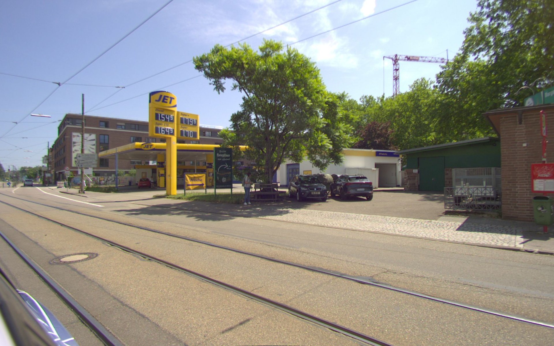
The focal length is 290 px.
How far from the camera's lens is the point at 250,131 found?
22.1 m

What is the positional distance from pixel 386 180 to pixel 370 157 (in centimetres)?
606

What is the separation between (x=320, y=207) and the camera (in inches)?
556

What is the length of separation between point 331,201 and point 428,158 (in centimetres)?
1123

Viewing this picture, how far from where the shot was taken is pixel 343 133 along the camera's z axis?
1824 cm

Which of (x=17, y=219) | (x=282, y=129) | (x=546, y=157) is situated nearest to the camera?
(x=546, y=157)

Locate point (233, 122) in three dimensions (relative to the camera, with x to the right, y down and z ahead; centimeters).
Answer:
(-272, -335, 1991)

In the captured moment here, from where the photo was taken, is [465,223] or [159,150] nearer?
[465,223]

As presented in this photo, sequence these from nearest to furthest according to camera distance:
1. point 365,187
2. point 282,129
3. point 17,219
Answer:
point 17,219
point 365,187
point 282,129

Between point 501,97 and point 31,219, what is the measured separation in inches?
982

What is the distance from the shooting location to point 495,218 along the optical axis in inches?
366

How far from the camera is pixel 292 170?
37227 millimetres

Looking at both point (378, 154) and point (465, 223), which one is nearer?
point (465, 223)

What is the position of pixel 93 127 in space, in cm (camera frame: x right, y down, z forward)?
(-4602, -1111, 7412)

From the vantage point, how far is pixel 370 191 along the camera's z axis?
16416 mm

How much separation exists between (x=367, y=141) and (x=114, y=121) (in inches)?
2617

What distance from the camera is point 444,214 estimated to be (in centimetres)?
1048

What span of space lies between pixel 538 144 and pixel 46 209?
21.4m

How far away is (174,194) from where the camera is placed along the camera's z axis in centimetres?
2256

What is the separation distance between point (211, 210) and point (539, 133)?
12573 millimetres

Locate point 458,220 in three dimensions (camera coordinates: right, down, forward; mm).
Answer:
(6069, 1551, 9432)

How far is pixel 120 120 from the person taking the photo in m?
78.0

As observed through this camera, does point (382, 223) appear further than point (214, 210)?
No
